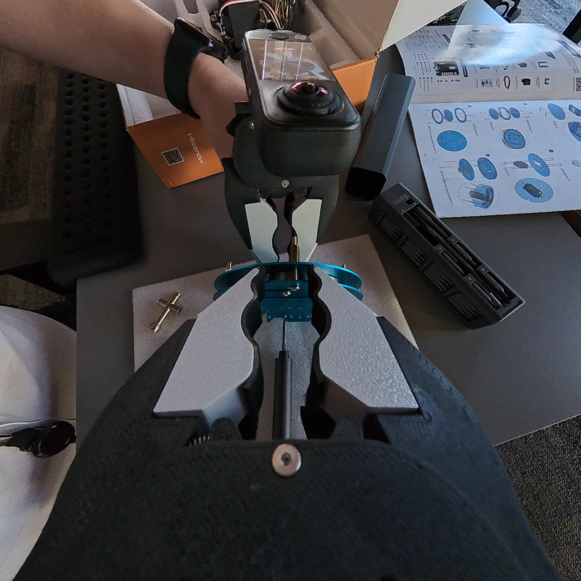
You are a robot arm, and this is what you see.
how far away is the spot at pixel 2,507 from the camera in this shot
Somewhere near 21.4 cm.
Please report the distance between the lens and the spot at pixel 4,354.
It's 24.0 cm away.
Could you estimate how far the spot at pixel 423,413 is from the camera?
Looks like 6.2 cm.
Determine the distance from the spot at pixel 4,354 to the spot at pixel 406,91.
approx 54.7 cm
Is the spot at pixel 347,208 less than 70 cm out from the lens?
Yes
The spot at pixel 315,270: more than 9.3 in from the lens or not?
No
